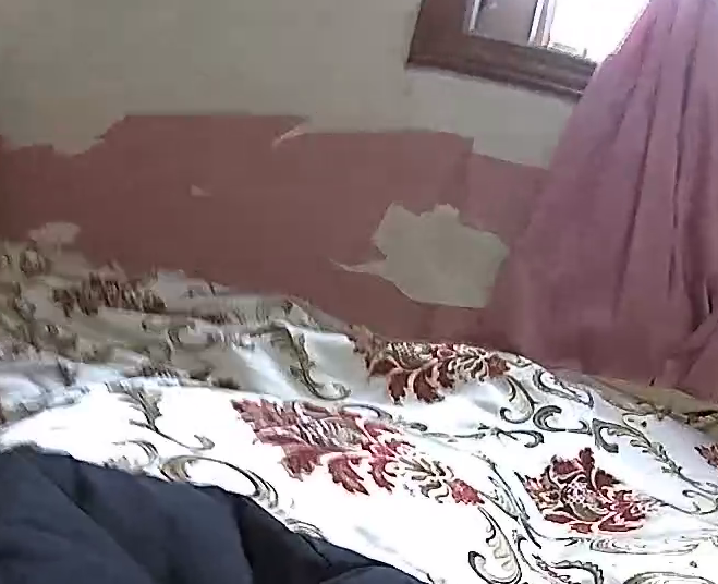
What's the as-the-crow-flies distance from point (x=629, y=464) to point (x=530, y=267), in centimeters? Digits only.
48

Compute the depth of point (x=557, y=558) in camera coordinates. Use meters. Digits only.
0.46

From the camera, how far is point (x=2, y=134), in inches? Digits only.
51

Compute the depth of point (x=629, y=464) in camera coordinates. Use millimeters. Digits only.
688

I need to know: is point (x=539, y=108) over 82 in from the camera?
no

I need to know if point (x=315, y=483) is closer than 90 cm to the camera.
yes

